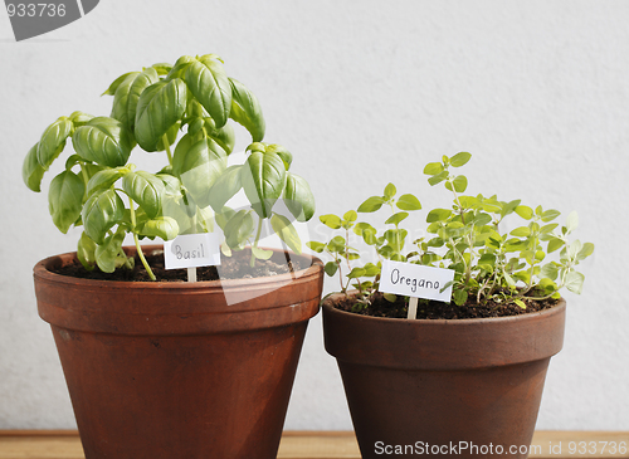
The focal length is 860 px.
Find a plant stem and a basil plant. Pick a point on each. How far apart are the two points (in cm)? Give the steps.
Plant stem: at (137, 240), depth: about 61.9 cm
Basil plant: at (186, 172), depth: about 60.8 cm
Gap in the image plane: about 6.0 cm
Depth gap = 61.9 - 60.8 = 1.1 cm
Total distance = sqrt(gap in the image plane^2 + depth gap^2) = sqrt(6.0^2 + 1.1^2) = 6.1 cm
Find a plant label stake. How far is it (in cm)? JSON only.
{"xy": [415, 282], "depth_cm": 60.6}
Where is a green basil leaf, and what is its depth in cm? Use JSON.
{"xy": [159, 112], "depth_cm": 58.6}
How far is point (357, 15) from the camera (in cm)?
77.9
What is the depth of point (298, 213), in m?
0.615
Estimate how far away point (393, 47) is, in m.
0.782
